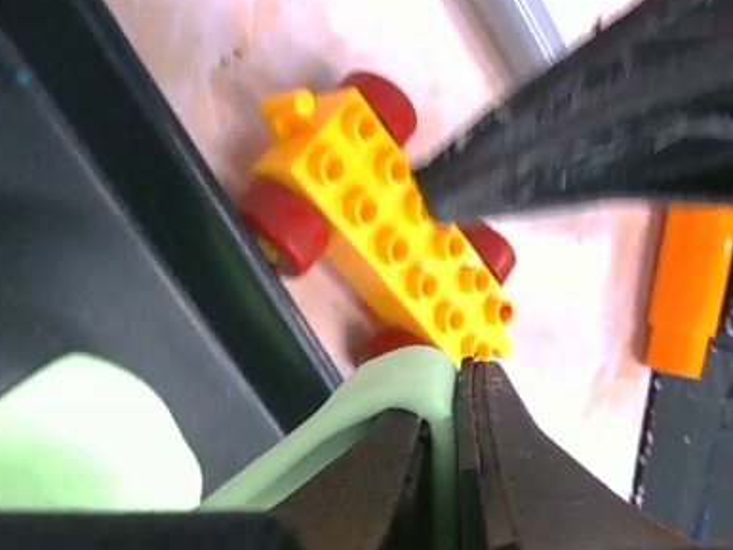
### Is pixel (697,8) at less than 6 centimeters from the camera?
No

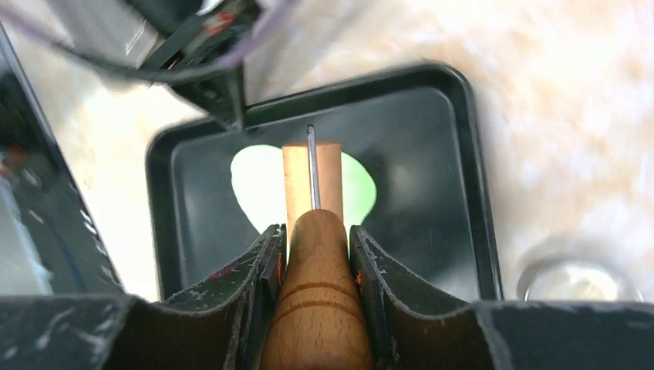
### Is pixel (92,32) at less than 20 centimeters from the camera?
No

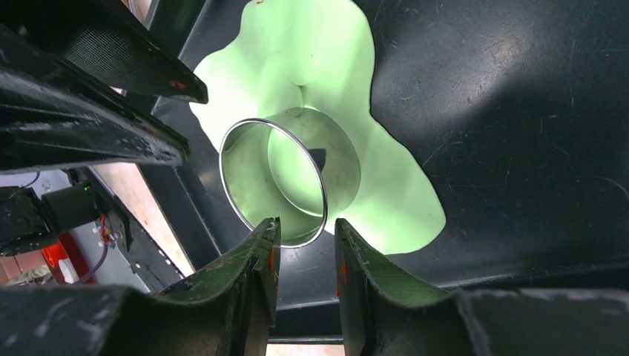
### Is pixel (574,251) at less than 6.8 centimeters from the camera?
No

